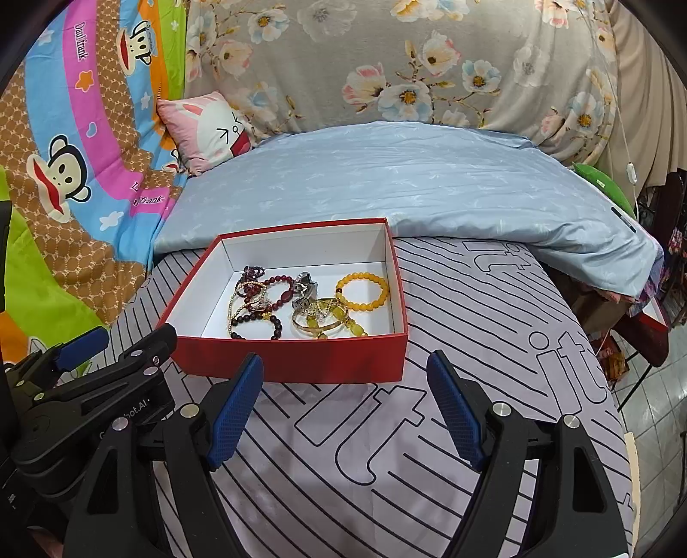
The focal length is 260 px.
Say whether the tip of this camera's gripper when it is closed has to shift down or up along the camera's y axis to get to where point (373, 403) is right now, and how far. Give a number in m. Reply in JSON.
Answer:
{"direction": "down", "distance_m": 0.060}

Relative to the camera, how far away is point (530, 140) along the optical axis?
79.2 cm

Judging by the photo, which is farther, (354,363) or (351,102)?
(351,102)

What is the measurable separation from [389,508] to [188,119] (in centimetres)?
108.3

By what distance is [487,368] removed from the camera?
0.213 meters

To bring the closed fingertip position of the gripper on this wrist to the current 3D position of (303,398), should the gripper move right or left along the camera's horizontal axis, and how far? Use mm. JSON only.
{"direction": "left", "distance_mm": 37}

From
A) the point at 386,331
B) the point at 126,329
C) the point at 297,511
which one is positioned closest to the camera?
the point at 297,511

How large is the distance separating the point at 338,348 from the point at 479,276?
221mm

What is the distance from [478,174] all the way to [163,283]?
2.255 feet

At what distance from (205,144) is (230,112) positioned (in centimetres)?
22.6

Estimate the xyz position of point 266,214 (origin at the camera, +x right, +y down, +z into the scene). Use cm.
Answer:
(-13.2, -12.6, 42.6)

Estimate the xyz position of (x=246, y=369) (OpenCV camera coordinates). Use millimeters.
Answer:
(-40, 33, 100)

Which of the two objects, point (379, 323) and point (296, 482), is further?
point (379, 323)

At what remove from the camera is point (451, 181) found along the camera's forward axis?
1.599 feet

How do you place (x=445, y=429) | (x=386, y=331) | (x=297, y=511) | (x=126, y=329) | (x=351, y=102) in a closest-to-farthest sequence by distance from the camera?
(x=297, y=511) < (x=445, y=429) < (x=386, y=331) < (x=126, y=329) < (x=351, y=102)

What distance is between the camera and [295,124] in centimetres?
96.2

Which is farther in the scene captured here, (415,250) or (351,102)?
(351,102)

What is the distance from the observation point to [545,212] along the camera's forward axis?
37.5 centimetres

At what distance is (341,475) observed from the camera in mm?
164

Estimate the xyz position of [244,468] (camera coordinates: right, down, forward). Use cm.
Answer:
(-8.1, 14.5, 16.9)

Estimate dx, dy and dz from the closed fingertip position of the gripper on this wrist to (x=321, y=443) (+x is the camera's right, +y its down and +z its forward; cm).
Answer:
(-2.0, 8.6, 5.5)

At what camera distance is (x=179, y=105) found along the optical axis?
2.068 ft

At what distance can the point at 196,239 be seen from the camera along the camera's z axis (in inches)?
16.19

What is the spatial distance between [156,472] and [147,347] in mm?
158

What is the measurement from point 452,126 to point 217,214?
0.982 meters

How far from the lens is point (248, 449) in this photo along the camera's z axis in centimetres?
18.2

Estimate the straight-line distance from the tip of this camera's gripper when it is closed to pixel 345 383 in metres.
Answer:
0.106
